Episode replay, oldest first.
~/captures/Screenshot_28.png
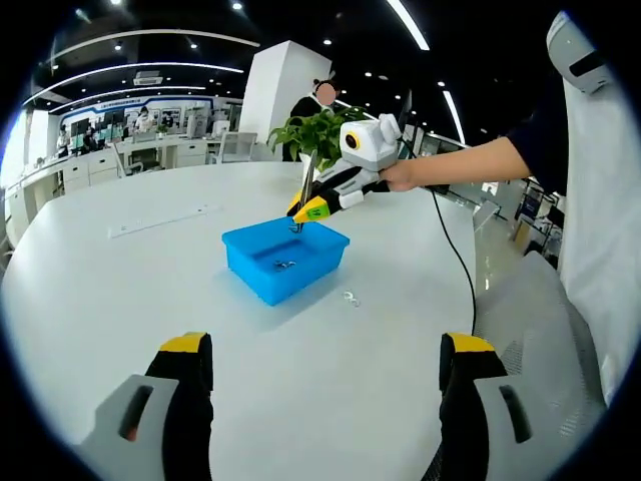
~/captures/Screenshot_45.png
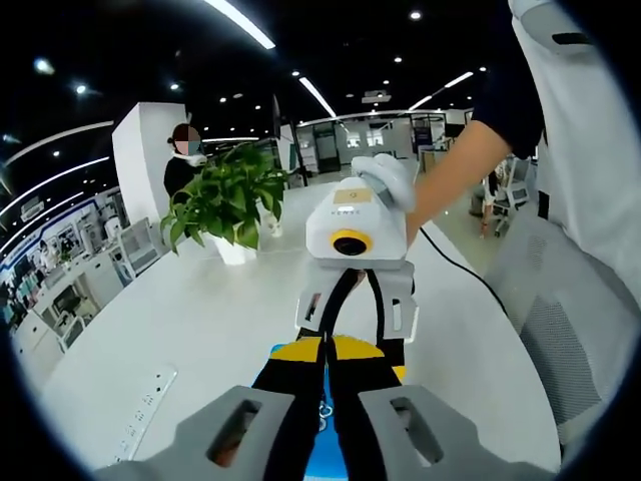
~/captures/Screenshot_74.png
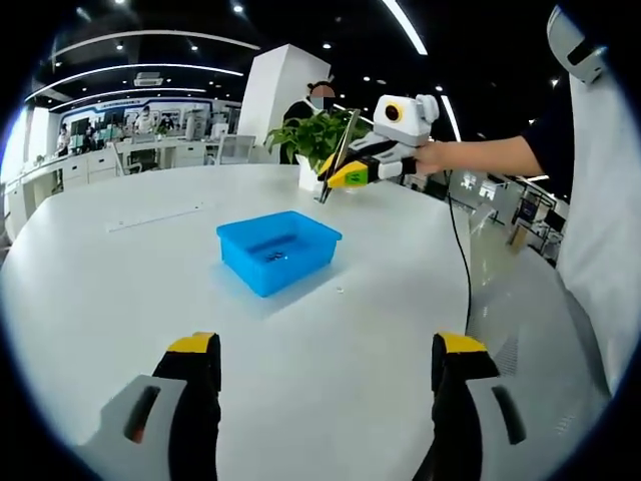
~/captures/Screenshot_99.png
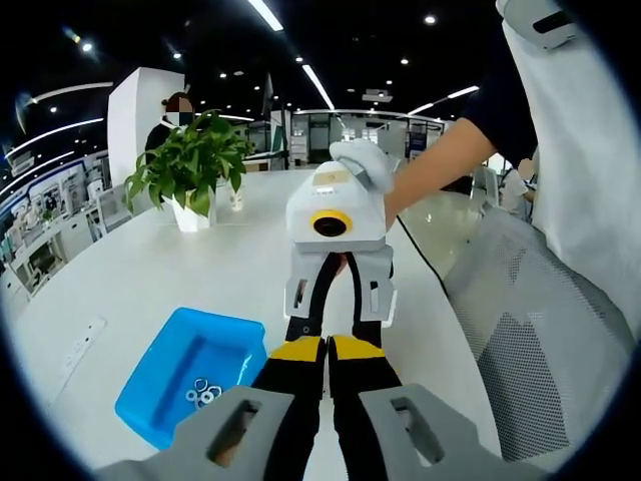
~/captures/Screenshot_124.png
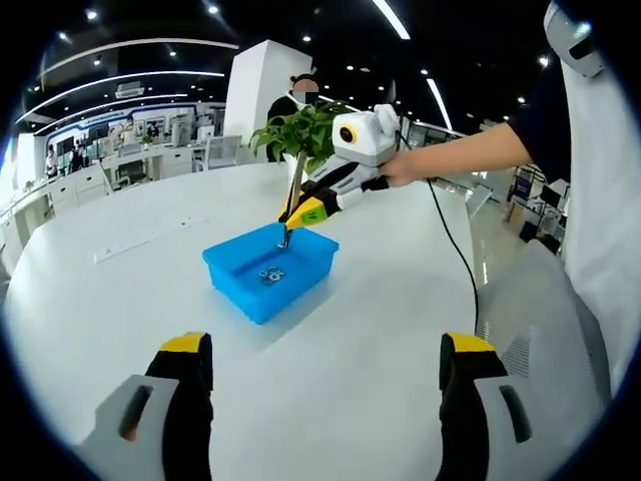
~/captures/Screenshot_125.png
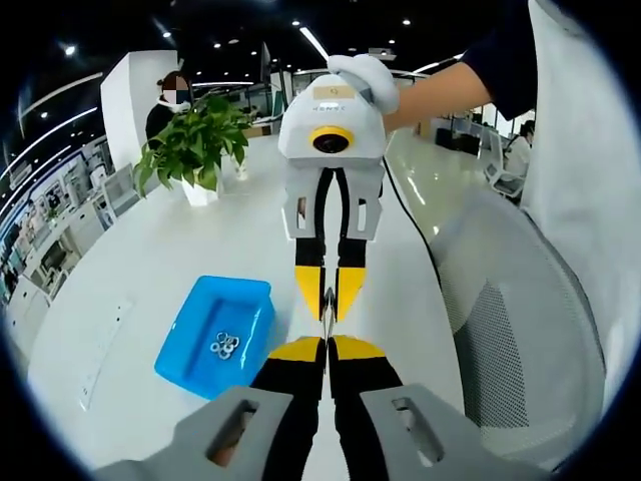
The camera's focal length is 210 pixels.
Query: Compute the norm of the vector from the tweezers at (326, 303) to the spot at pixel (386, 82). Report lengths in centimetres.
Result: 17.1
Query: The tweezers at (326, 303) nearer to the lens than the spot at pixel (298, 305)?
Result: Yes
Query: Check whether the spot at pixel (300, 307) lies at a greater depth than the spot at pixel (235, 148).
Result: No
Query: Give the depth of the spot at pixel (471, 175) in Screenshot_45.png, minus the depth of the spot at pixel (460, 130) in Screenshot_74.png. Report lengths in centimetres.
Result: -367.7
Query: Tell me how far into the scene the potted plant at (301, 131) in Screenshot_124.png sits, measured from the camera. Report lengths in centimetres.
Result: 59.0
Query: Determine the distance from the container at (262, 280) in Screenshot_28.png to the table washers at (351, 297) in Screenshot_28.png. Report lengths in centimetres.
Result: 13.1
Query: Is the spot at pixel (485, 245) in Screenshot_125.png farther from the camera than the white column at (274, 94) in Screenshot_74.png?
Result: No
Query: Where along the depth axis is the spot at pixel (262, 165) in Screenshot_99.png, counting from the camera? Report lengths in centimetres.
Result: 277.6
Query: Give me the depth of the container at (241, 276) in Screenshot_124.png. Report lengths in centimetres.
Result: 29.7
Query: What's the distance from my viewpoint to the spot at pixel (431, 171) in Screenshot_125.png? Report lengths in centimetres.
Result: 303.2
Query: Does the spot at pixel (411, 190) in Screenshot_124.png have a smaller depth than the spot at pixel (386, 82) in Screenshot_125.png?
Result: No
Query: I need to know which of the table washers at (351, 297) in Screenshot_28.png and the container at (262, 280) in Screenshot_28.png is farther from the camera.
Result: table washers
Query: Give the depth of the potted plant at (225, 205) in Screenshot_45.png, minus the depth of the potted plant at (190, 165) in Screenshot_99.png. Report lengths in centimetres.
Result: 10.6
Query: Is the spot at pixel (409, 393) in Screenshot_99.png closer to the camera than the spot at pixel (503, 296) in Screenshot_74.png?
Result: Yes
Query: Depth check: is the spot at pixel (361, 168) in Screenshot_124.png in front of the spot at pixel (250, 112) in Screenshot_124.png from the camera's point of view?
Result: Yes
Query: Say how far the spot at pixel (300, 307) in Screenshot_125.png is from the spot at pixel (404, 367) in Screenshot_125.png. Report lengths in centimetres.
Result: 16.6
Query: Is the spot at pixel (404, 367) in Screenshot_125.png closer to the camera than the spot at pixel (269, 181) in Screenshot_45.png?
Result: Yes
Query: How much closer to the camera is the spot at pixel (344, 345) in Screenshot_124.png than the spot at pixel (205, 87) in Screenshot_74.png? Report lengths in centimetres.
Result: 367.7
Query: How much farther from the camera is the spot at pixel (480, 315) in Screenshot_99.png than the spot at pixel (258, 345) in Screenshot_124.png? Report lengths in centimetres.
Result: 3.1
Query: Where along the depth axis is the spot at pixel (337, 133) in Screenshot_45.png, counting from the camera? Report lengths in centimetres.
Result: 516.2
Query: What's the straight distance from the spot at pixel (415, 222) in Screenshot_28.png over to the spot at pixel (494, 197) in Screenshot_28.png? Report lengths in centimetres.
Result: 557.9
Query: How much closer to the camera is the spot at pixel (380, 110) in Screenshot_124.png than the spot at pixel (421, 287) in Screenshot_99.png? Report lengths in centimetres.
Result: 10.2
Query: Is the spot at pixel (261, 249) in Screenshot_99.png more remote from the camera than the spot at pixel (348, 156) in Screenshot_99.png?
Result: Yes
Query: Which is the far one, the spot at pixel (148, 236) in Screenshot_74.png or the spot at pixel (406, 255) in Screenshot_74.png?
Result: spot at pixel (406, 255) in Screenshot_74.png
